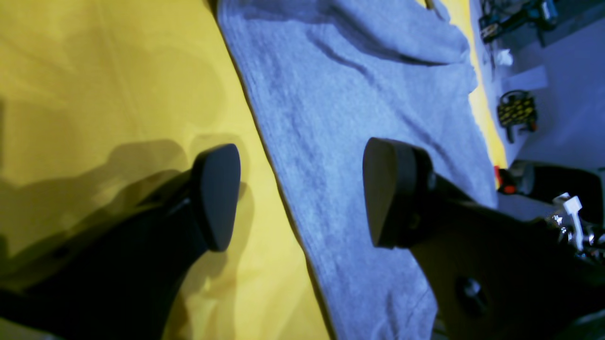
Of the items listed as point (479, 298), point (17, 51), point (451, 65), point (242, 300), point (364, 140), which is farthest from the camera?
point (451, 65)

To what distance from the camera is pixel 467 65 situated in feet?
1.673

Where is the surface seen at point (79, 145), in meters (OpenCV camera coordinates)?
(-0.115, -0.014, 0.128)

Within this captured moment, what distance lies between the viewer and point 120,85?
0.464ft

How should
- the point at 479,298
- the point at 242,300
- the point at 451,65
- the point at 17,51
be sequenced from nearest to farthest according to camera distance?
the point at 479,298
the point at 17,51
the point at 242,300
the point at 451,65

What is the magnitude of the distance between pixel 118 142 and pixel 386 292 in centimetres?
25.5

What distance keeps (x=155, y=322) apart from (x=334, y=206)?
16.8cm

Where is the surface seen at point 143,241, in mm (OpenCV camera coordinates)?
(-41, 17, 65)

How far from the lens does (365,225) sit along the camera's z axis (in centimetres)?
24.8

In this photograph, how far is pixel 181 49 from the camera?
0.164 metres

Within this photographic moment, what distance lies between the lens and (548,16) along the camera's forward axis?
679mm

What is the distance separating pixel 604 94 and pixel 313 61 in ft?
5.588

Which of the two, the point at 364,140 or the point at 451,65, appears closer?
the point at 364,140

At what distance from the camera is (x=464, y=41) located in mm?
471

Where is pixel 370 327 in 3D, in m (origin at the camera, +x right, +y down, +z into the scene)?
(0.057, 0.141, 0.233)

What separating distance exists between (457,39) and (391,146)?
48.8 centimetres

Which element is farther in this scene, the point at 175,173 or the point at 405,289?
the point at 405,289

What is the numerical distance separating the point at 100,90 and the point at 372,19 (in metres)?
0.250

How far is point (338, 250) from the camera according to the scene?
0.221 meters

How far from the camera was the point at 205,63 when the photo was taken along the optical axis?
0.173 meters

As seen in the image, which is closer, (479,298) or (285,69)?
(479,298)

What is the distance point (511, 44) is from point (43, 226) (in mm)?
1356

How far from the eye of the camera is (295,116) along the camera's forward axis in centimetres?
21.1
